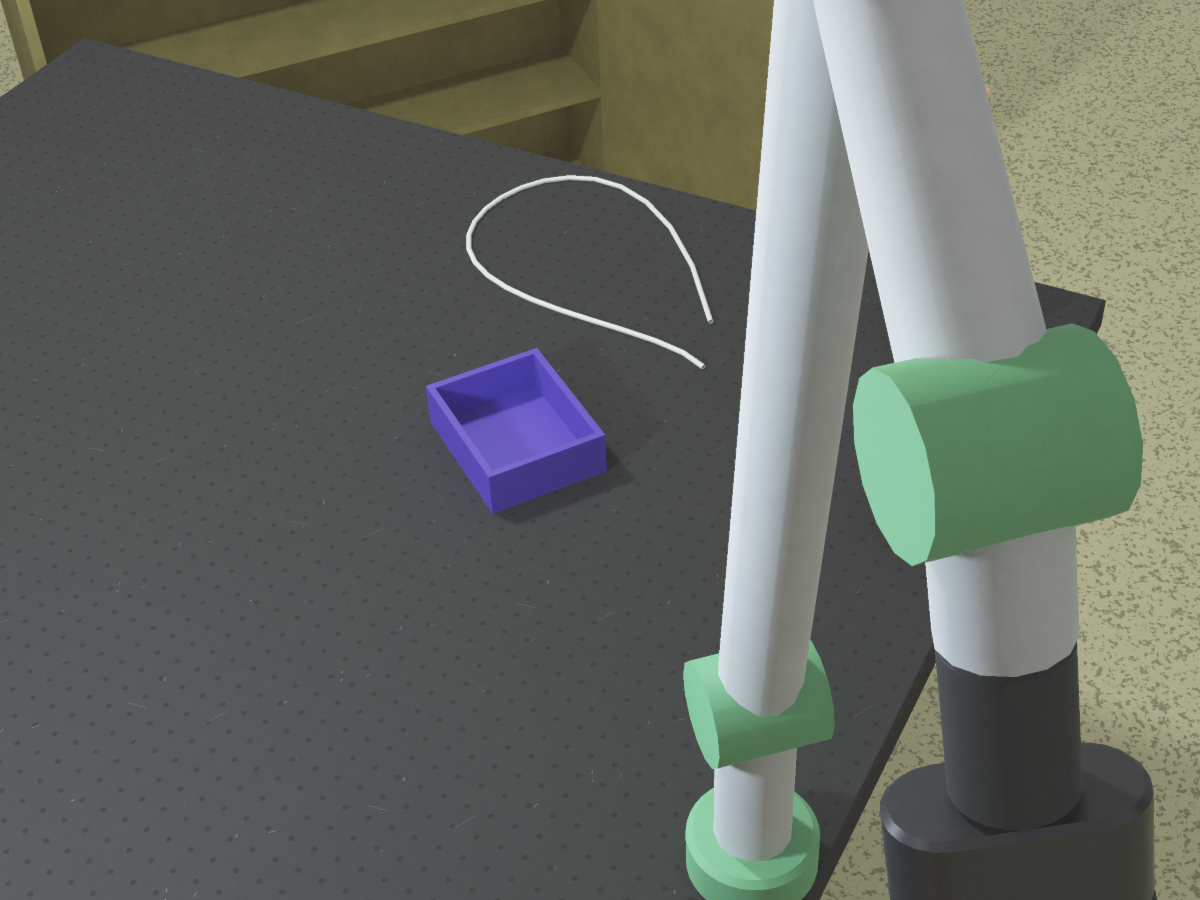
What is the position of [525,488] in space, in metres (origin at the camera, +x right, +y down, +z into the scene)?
(-0.054, 0.028, 1.280)

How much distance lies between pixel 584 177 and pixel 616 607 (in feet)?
1.732

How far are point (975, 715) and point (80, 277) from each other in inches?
44.96

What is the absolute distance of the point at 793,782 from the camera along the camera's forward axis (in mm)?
980

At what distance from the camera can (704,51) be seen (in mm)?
2709

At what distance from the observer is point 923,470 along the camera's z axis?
1.621 ft

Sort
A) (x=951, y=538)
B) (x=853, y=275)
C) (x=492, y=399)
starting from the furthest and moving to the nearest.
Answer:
(x=492, y=399), (x=853, y=275), (x=951, y=538)

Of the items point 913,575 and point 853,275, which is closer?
point 853,275

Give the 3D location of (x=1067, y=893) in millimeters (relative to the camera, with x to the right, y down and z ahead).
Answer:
(156, 148, 585)

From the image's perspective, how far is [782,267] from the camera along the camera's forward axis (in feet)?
2.246

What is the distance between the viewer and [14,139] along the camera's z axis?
1687mm

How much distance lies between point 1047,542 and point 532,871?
603mm

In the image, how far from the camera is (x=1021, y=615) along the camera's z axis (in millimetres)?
528

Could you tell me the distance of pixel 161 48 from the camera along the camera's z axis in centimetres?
269.3

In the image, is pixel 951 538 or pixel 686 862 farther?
pixel 686 862

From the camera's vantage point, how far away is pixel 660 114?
2.867 metres

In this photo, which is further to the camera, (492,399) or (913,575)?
(492,399)

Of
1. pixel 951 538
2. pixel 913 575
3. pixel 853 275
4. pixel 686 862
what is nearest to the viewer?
pixel 951 538

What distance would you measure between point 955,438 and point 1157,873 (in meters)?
1.698

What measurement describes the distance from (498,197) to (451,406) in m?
0.298

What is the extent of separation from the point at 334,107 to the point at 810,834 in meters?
0.965

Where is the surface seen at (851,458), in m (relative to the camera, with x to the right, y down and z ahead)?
(0.188, 0.006, 1.310)

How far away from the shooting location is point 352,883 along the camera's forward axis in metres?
1.049
